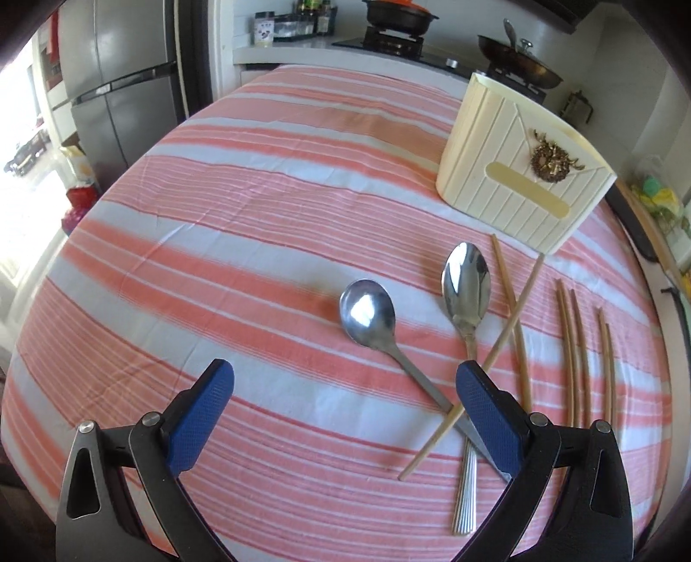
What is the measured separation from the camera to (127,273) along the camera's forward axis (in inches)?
6.24

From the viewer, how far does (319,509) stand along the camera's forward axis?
10.3 cm

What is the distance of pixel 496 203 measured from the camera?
214 millimetres

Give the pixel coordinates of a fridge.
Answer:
(116, 87)

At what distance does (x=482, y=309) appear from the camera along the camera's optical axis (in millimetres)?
168

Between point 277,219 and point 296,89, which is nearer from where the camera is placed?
point 277,219

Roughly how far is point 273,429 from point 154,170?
290mm

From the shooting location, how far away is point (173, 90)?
19.99 inches

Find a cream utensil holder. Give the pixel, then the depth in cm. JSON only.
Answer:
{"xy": [522, 172], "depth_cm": 17.7}

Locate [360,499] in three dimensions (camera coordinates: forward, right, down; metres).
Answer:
(0.108, 0.009, 0.113)

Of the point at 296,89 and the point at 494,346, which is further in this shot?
the point at 296,89

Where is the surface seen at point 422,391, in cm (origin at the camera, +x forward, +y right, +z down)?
(14.6, 4.7, 6.2)

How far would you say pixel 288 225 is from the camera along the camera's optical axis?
19.9cm

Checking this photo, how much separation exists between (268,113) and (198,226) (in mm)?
222

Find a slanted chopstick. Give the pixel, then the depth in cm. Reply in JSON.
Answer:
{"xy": [500, 340], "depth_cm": 16.8}

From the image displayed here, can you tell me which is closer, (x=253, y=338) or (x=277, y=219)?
(x=253, y=338)

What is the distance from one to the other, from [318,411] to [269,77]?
596mm

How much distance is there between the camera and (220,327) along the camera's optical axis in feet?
0.495

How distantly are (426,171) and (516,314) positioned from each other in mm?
177

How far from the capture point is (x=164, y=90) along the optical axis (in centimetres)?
50.4
